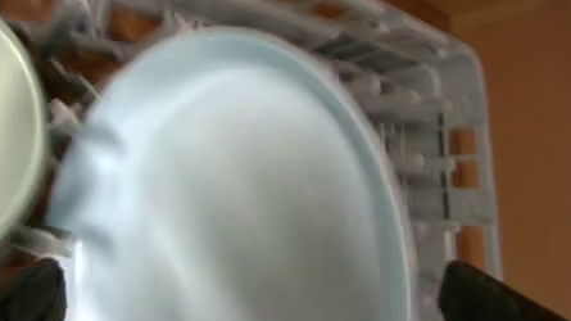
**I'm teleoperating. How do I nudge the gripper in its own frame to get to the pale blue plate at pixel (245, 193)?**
0.4cm left / 3.3cm down / 8.5cm forward.

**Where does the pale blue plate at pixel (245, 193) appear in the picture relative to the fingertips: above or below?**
Above.

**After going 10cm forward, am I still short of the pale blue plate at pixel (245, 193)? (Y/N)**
N.

